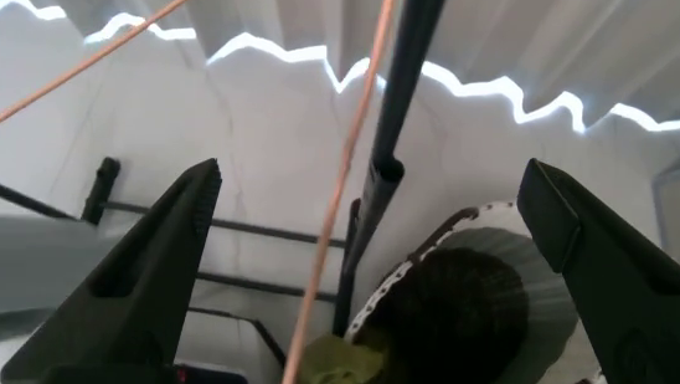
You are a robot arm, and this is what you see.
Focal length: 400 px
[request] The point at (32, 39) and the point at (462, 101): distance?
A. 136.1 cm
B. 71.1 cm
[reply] A. 136.1 cm
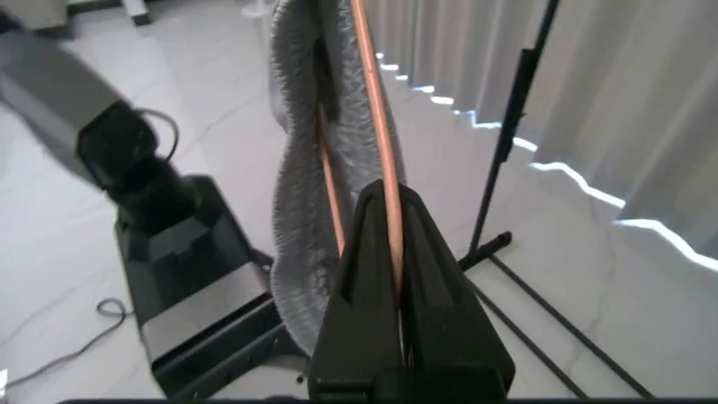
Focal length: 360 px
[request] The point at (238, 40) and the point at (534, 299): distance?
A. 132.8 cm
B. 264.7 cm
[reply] B. 264.7 cm
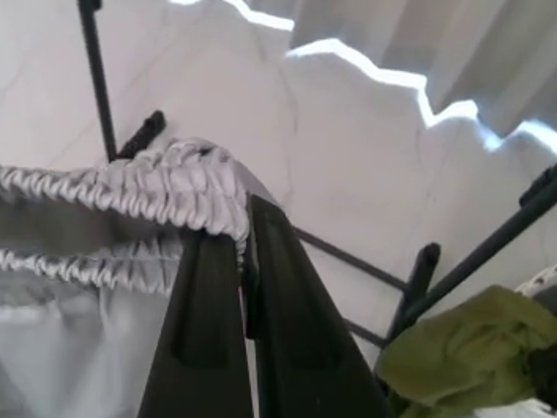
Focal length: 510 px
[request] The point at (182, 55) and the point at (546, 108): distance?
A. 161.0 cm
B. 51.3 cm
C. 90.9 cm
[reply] C. 90.9 cm
